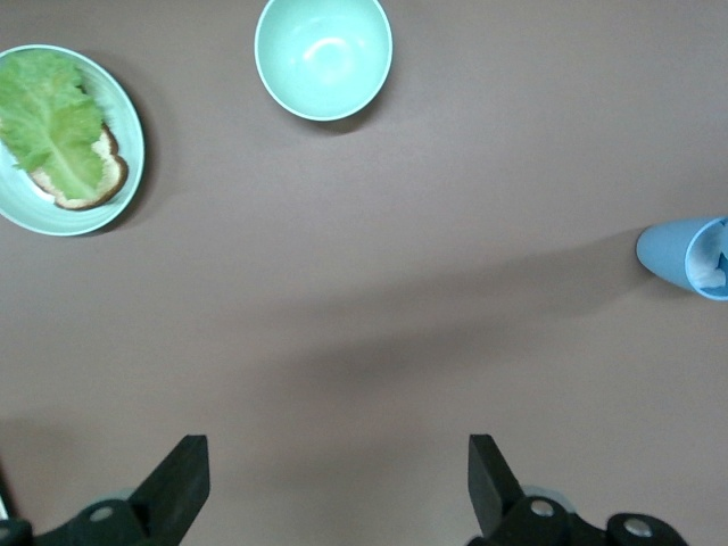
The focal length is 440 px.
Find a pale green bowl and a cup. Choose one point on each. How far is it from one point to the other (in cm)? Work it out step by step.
Pale green bowl: at (322, 50), depth ≈ 46.3 cm
Cup: at (671, 247), depth ≈ 43.1 cm
Offset in the image plane ≈ 40.6 cm
Depth offset = 46.3 − 43.1 = 3.2 cm
Total distance = √(offset in the image plane² + depth offset²) = √(40.6² + 3.2²) = 40.7 cm
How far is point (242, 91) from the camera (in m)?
0.478
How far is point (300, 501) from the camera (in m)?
0.570
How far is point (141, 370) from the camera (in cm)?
54.1
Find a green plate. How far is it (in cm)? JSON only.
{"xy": [26, 205], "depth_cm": 49.6}
